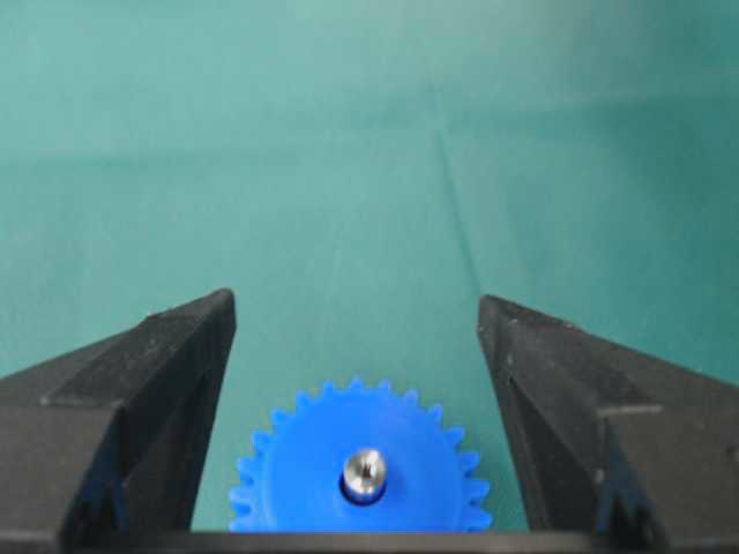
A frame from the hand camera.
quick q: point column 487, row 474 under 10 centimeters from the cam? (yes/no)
No.
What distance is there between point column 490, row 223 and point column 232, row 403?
Roughly 13.3 centimeters.
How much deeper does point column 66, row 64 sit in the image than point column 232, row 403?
Roughly 8.9 centimeters.
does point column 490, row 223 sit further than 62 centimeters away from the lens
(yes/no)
No.
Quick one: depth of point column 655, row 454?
Roughly 8.8 centimeters.
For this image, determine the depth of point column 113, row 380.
Roughly 10.3 centimeters.
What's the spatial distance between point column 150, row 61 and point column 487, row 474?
Roughly 25.2 centimeters.
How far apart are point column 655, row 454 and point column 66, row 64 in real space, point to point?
Roughly 35.2 centimeters.
